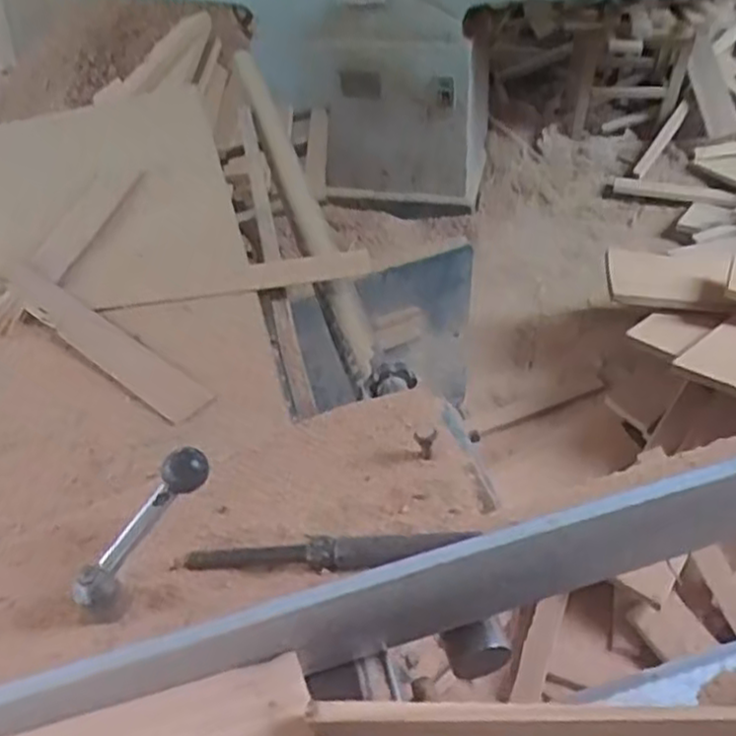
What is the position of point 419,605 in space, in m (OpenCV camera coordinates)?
(0.035, 0.161, 0.503)

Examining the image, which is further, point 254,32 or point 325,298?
point 254,32

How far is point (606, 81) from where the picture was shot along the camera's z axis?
7.358 feet

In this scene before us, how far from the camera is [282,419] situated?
0.704 metres

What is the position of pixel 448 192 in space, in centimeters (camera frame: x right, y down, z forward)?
(25.9, -56.4, 238.1)

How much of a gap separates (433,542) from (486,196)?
6.693 feet

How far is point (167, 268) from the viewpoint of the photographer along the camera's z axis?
92.8cm

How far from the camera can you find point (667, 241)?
6.678 feet

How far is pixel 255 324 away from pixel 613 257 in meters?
1.005

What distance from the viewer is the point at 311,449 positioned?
614mm

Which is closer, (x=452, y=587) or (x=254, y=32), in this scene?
(x=452, y=587)

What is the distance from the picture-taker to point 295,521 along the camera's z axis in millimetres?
561

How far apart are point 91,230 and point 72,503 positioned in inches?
17.09

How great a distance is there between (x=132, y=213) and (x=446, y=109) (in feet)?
4.521

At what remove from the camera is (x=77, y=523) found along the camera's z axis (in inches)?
22.99

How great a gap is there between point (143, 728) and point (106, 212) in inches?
27.93

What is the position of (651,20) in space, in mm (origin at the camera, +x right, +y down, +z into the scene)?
(728, -893, 1899)

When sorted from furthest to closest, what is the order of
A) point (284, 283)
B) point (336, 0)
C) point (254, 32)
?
point (254, 32) → point (336, 0) → point (284, 283)

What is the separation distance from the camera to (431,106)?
2.128 m

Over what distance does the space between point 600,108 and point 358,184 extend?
0.808 m

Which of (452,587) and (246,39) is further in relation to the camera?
(246,39)

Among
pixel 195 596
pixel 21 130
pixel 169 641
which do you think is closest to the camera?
pixel 169 641

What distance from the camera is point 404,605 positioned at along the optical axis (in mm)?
498
